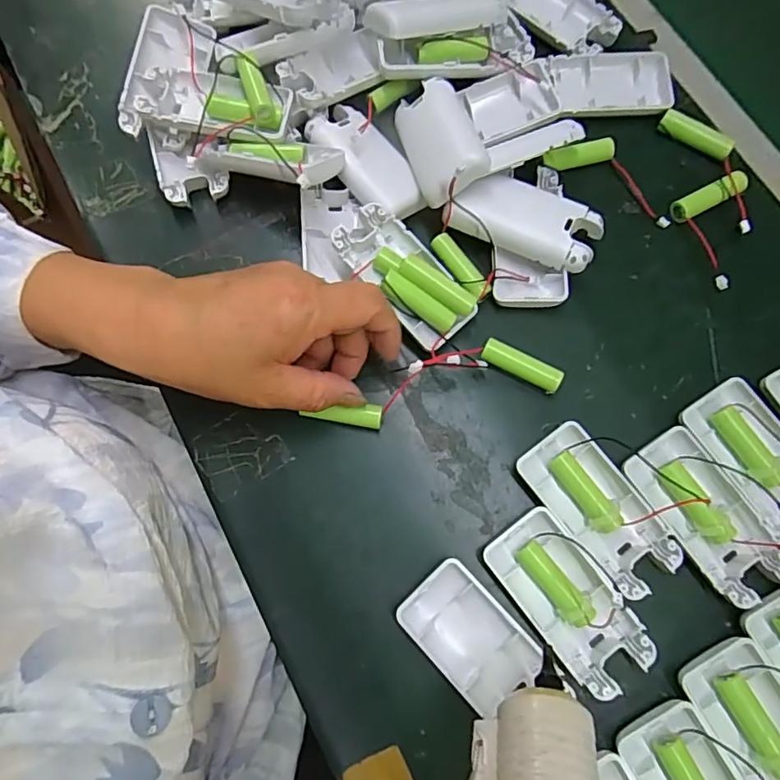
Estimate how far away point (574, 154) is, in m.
0.360
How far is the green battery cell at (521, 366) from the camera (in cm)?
32.6
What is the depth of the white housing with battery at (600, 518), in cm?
30.4
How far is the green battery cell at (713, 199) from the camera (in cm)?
35.7
